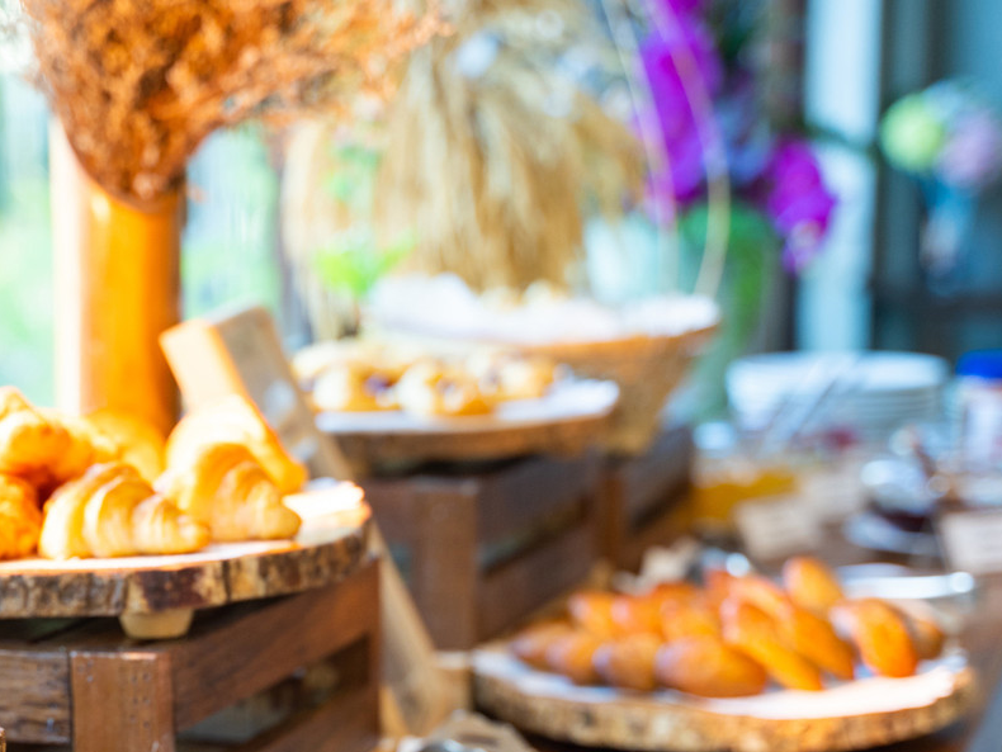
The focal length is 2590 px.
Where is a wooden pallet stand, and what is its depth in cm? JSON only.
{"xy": [136, 718], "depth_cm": 146.0}
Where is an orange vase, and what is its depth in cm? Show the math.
Location: (110, 292)
Endpoints: (57, 124), (128, 412)
Apparent size = √((128 - 57)² + (412 - 124)²) = 297 px
Physical size ≈ 20.9 cm
Depth = focal length · physical size / apparent size = 2590 · 20.9 / 297 = 182.3 cm
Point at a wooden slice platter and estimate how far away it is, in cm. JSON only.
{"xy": [72, 577], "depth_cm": 143.1}
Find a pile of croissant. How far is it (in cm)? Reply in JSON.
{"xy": [38, 479], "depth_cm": 152.6}
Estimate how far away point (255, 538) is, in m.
1.526
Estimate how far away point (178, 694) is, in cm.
147.6
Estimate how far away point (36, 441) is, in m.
1.494
